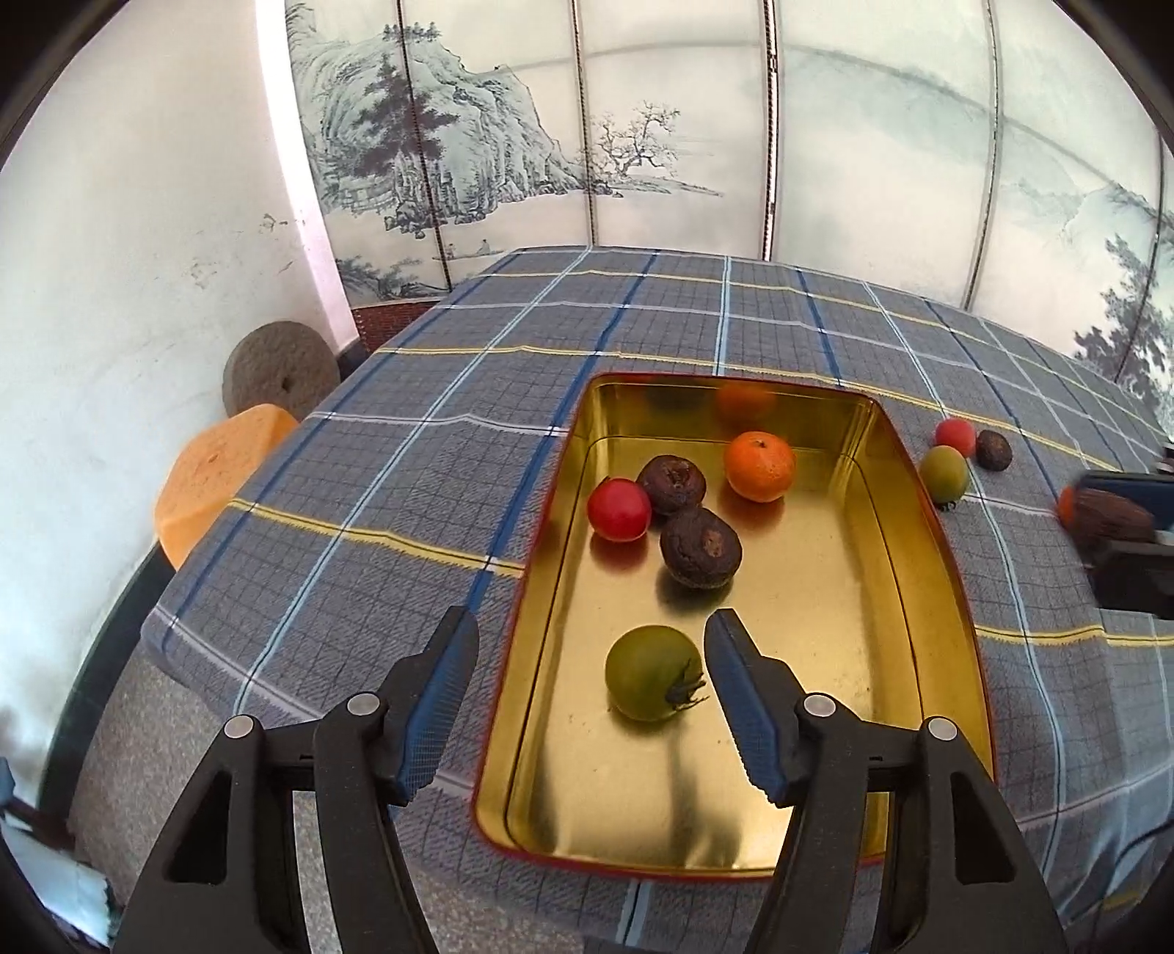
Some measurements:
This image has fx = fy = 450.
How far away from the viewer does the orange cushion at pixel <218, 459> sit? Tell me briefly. That's 60.8 cm.
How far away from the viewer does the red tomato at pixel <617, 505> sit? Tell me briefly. That's 21.3 cm.
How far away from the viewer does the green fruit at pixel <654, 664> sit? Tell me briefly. That's 15.1 cm.
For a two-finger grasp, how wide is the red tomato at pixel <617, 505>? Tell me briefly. Best guess: 3.1 cm.
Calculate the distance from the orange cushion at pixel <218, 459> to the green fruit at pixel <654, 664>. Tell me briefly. It's about 83.7 cm.
